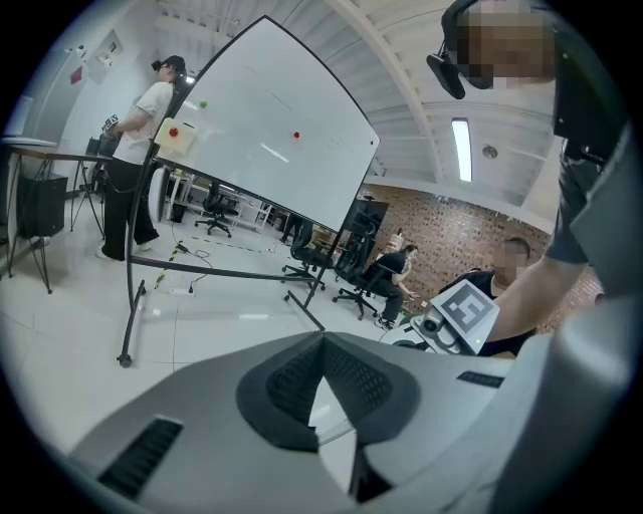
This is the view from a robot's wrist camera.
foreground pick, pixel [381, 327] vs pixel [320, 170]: pixel [320, 170]
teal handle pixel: Not visible
